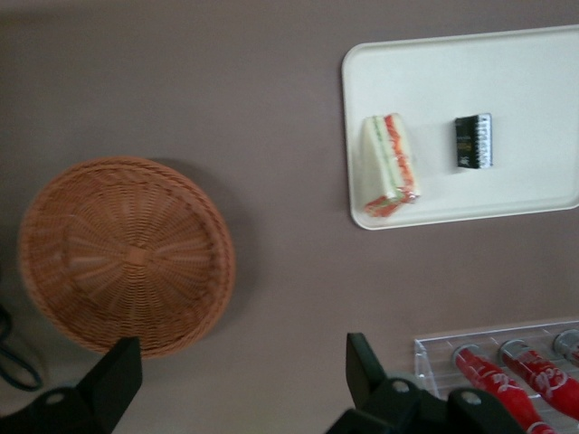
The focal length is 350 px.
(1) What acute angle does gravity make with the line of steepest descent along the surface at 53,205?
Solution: Approximately 38 degrees
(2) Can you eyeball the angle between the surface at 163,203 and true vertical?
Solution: Approximately 85 degrees
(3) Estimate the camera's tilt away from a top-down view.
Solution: Approximately 11 degrees
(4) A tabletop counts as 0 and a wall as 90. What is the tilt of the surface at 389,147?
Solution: Approximately 50 degrees
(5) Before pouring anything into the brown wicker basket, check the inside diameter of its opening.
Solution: Approximately 0.28 m
